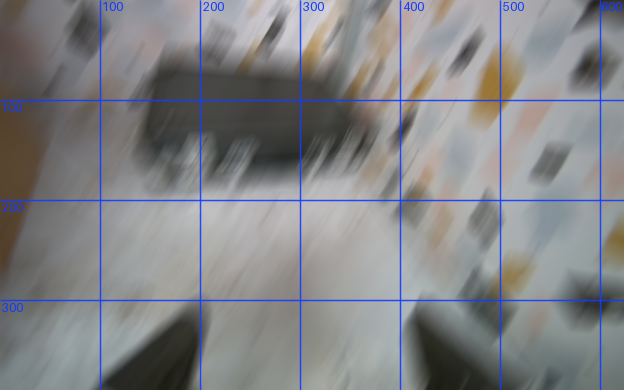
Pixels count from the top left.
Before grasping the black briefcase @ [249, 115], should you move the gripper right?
No
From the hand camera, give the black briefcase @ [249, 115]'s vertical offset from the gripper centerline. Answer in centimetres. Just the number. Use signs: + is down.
-4.8
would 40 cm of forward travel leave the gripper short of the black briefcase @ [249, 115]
No
